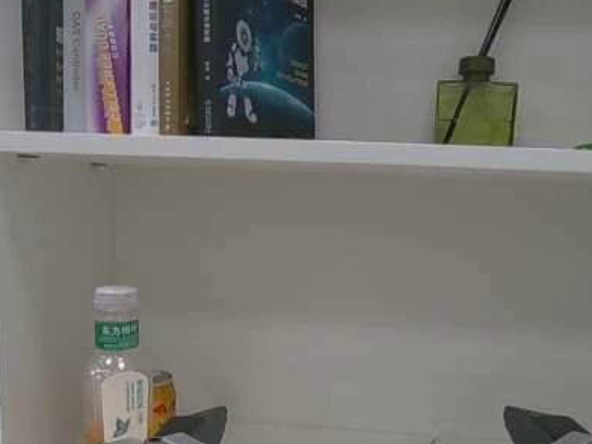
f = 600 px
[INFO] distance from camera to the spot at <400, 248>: 732 mm
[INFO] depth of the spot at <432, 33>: 719 mm
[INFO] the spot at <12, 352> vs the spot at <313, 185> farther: The spot at <313, 185>
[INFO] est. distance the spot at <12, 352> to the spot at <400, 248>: 440 mm
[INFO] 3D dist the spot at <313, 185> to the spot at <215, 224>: 135 mm
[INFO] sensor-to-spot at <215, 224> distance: 769 mm
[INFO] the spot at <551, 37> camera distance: 699 mm
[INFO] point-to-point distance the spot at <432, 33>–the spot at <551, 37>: 139 mm
